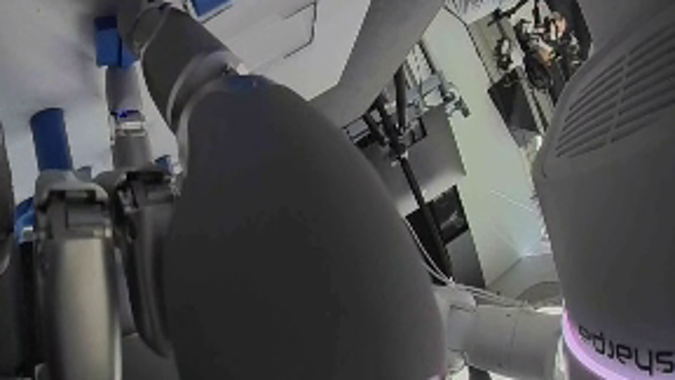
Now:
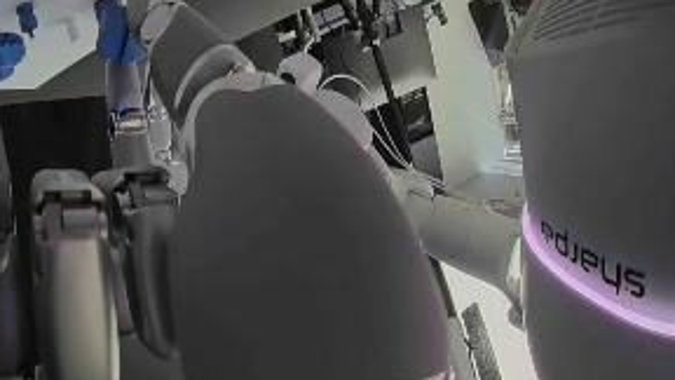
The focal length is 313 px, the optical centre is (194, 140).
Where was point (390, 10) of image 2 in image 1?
[414, 116]
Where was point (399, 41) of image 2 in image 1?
[425, 144]
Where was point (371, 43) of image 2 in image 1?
[399, 157]
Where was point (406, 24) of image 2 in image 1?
[430, 126]
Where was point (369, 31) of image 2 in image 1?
[396, 146]
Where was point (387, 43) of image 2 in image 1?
[414, 149]
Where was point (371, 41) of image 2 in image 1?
[399, 155]
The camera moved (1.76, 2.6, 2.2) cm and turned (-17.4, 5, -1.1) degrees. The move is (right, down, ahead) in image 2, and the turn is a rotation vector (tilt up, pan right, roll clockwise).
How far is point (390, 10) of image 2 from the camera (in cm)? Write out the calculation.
Same point in image 1: (414, 116)
Lens distortion: too large to triangulate
Depth by eye: about 137.0 cm
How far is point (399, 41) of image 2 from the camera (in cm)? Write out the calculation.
Same point in image 1: (425, 144)
Lens distortion: too large to triangulate
Depth by eye: about 138.0 cm
